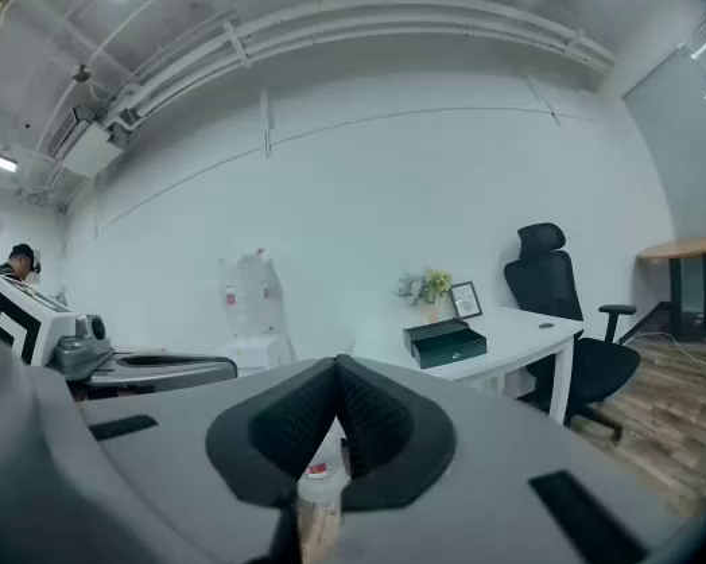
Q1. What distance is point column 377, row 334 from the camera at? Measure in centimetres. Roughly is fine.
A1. 115 cm

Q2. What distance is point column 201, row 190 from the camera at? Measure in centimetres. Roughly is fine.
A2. 124 cm

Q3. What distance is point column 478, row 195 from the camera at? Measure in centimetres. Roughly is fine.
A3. 113 cm

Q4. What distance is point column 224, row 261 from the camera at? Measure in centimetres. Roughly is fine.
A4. 96 cm

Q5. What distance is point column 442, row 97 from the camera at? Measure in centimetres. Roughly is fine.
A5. 113 cm

